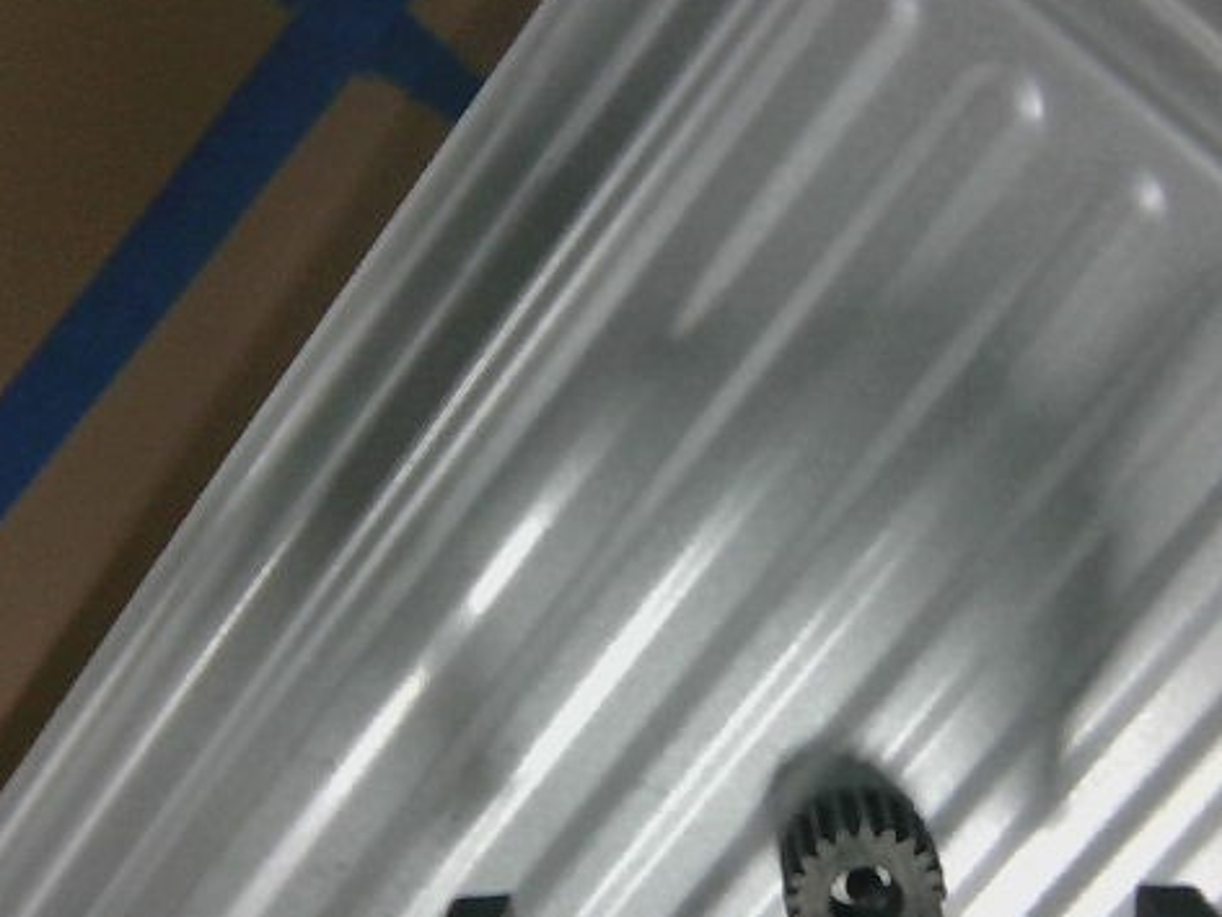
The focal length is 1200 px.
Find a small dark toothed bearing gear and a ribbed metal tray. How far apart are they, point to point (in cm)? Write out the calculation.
Small dark toothed bearing gear: at (860, 861), depth: about 15.7 cm
Ribbed metal tray: at (951, 332), depth: about 15.6 cm
Offset across the image: about 7.0 cm
Depth offset = 15.7 - 15.6 = 0.1 cm
Straight-line distance = sqrt(offset across the image^2 + depth offset^2) = sqrt(7.0^2 + 0.1^2) = 7.0 cm
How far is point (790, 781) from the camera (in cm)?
16.7
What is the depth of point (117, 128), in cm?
15.2
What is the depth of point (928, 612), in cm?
16.3
